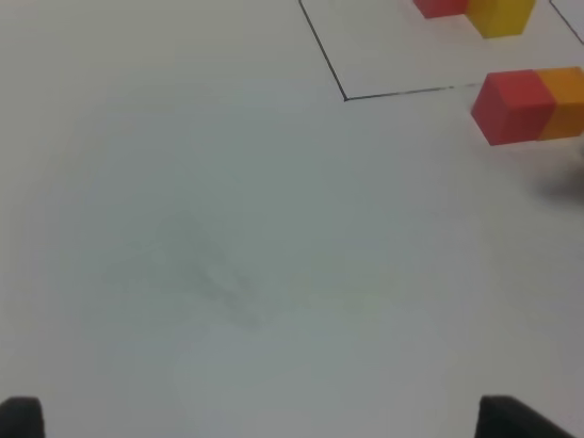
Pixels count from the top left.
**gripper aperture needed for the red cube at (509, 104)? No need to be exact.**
Looks like 0.06 m.

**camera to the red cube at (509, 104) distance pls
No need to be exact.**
Somewhere near 0.43 m.

